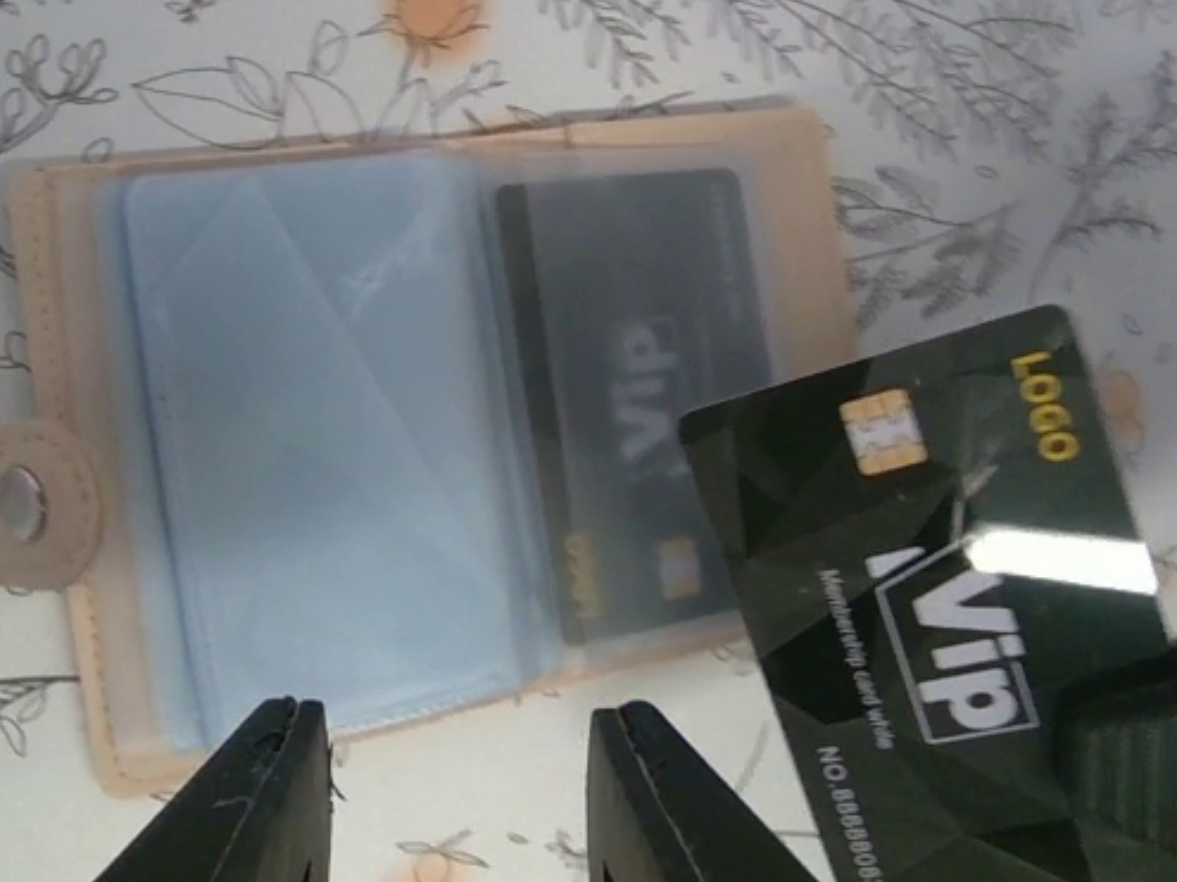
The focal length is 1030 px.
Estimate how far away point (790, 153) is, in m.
0.212
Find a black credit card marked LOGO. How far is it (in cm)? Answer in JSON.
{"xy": [954, 631], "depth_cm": 14.5}
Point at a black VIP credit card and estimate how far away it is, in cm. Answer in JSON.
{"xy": [626, 246], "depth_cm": 19.3}
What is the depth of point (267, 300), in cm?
17.1
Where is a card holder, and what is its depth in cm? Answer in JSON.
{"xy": [324, 552], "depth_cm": 17.4}
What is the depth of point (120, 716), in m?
0.169
